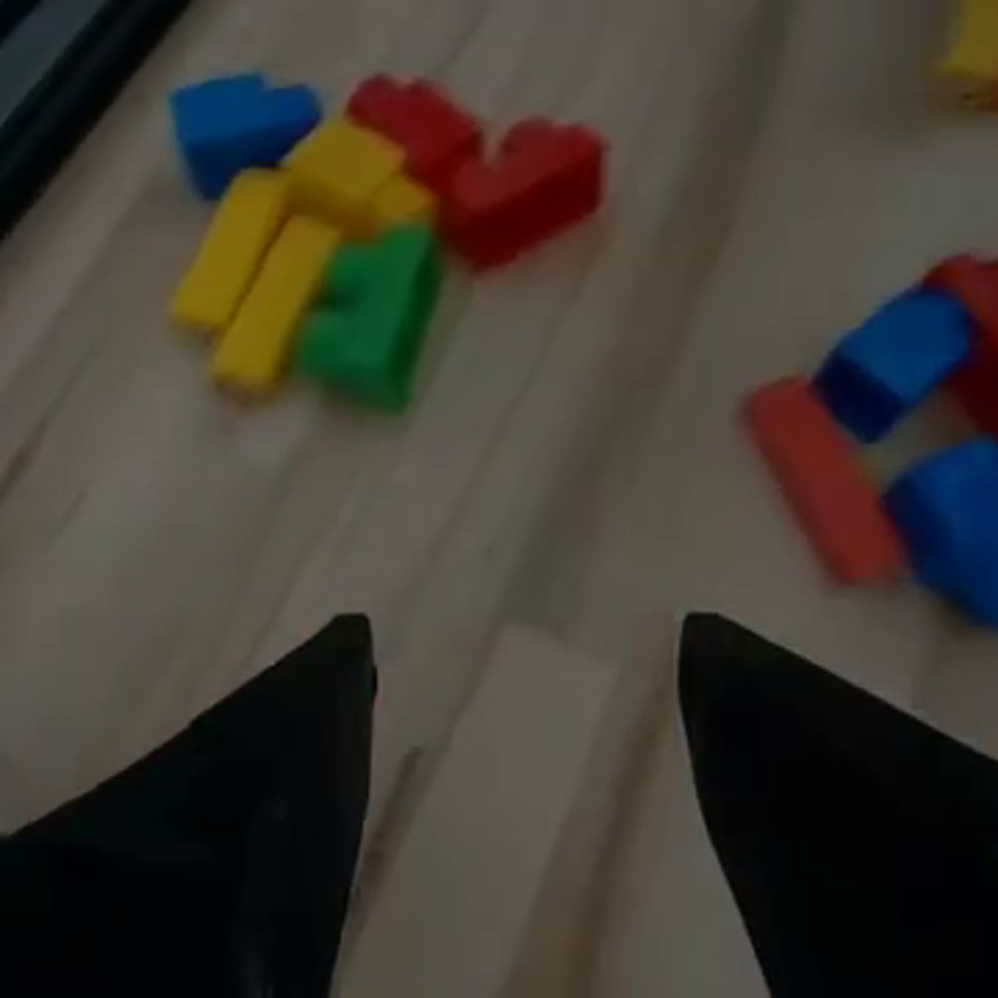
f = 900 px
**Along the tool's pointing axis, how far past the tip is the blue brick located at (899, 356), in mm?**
214 millimeters

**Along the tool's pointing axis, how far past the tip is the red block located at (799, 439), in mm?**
211 millimeters

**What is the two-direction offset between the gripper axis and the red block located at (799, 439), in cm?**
11.0 centimeters to the right and 3.0 centimeters down

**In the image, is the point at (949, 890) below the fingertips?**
yes

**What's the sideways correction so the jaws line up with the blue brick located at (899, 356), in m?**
0.142 meters to the right

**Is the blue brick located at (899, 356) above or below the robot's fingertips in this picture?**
above

